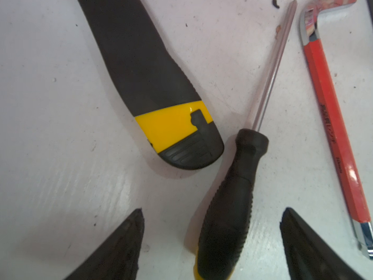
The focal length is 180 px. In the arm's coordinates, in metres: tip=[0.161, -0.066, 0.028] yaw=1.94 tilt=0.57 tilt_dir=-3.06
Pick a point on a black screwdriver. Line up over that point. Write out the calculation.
Black screwdriver: at (246, 156)
Spot straight below the gripper: (207, 217)
Gap right in the picture ≈ 0.024 m
Gap up in the picture ≈ 0.031 m
Picture right, in the arm's axes = (cos(yaw), sin(yaw)) = (cos(1.94), sin(1.94)) = (-0.361, 0.933)
Picture up, in the arm's axes = (-sin(yaw), cos(yaw)) = (-0.933, -0.361)
Move = gap right × picture right + gap up × picture up = 0.024 × (-0.361, 0.933) + 0.031 × (-0.933, -0.361) = (-0.038, 0.011) m
New position = tip + move = (0.161, -0.066) + (-0.038, 0.011) = (0.123, -0.055) m
Distance to move = √((-0.038)² + 0.011²) = 0.040 m
Already lined up (within 0.02 m)? 0.040 ≥ 0.02, so no
